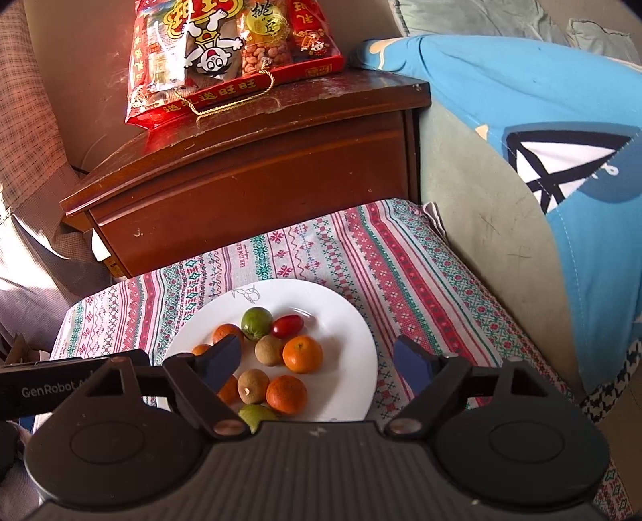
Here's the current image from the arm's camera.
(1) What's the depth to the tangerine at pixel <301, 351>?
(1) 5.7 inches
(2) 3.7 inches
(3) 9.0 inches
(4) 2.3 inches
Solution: 3
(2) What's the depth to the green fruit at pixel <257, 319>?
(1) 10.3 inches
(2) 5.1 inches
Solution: 1
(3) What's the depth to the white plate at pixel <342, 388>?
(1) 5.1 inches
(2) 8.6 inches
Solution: 2
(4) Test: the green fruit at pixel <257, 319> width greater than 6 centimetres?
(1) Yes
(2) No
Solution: 2
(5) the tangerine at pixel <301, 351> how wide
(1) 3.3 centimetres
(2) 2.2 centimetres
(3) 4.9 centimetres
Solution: 1
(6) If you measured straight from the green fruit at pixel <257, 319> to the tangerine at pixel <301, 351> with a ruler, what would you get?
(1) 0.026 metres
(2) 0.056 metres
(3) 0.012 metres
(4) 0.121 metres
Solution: 2
